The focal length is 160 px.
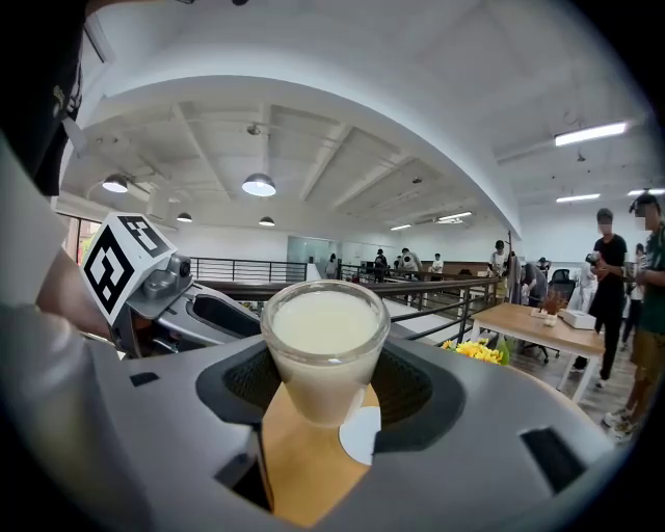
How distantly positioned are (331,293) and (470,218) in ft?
21.427

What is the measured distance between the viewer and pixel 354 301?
7.9 cm

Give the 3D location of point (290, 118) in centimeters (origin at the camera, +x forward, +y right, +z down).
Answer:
(219.5, -72.9, -259.3)

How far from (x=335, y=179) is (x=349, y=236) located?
106.39 inches

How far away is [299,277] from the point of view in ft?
20.284

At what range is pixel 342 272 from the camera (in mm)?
6435

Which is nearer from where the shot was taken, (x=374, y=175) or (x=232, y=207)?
(x=374, y=175)

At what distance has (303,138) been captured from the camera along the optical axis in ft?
9.140

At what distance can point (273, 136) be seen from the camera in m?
2.650

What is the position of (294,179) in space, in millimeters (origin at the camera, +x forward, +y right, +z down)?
(4397, -1108, -2548)

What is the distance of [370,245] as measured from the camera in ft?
22.059

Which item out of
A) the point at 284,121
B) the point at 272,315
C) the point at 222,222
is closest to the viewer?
the point at 272,315

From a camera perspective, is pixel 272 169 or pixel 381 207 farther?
pixel 381 207

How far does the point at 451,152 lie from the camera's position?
114.8 cm

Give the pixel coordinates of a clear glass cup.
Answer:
(323, 348)

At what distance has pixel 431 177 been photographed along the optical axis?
3266 mm

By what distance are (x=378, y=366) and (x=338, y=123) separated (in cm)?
346.1

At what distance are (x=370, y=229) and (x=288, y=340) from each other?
23.257ft
